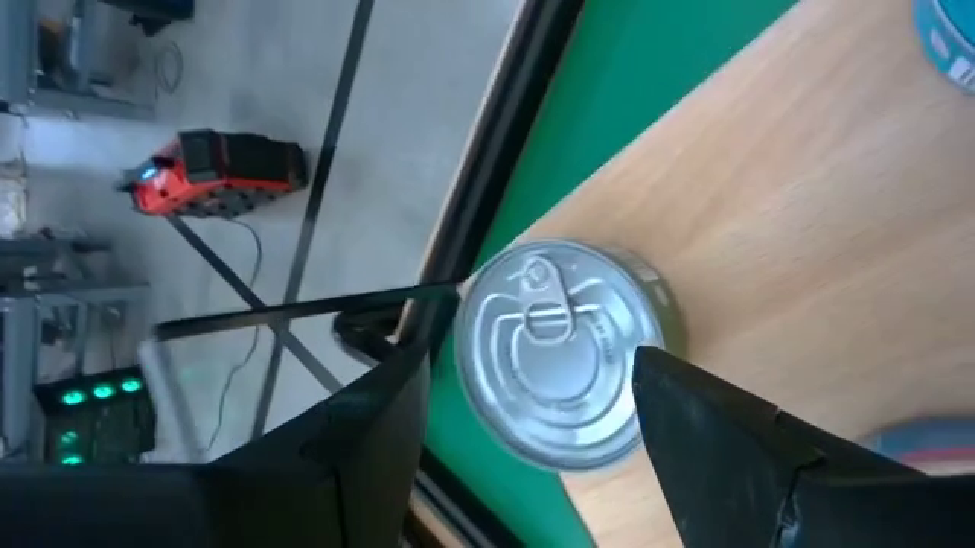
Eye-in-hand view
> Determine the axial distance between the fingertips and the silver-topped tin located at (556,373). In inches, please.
The silver-topped tin located at (556,373): 2.7 inches.
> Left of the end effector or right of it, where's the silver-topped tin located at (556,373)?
Should be right.
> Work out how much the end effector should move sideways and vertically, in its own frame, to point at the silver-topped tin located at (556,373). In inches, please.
Move 0.6 inches right and 1.7 inches down.
